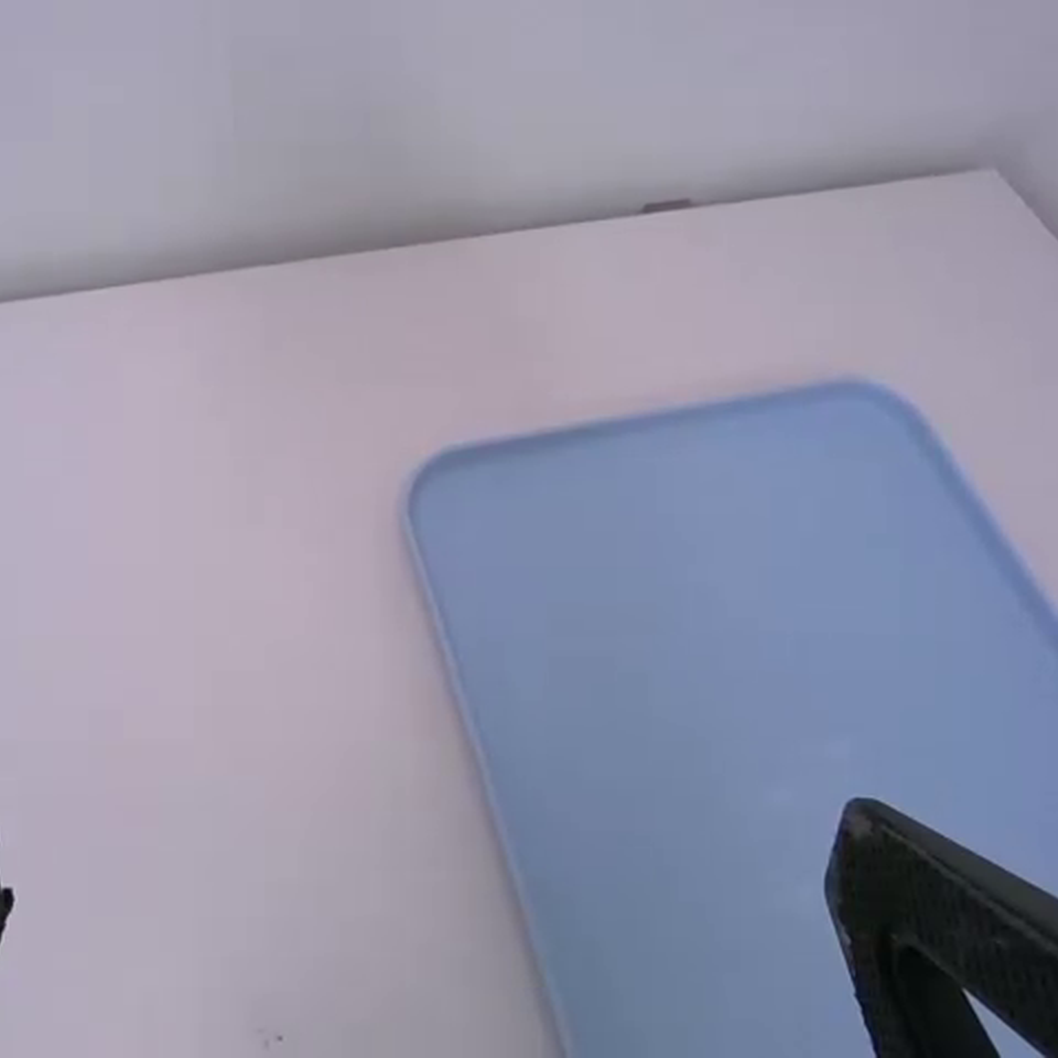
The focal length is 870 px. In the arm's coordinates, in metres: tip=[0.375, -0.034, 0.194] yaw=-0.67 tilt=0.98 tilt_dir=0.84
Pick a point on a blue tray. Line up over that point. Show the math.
Blue tray: at (726, 618)
Going straight down, the gripper lands at: (357, 980)
Error right in the picture ≈ 0.156 m
Error up in the picture ≈ 0.141 m
Picture right, in the arm's axes = (cos(yaw), sin(yaw)) = (cos(-0.67), sin(-0.67)) = (0.784, -0.621)
Picture up, in the arm's axes = (-sin(yaw), cos(yaw)) = (0.621, 0.784)
Move = error right × picture right + error up × picture up = 0.156 × (0.784, -0.621) + 0.141 × (0.621, 0.784) = (0.210, 0.014) m
Target = tip + move = (0.375, -0.034) + (0.210, 0.014) = (0.585, -0.020) m
Length of the move = √(0.210² + 0.014²) = 0.210 m
Lined up before moving (within 0.02 m)? 0.210 ≥ 0.02, so no
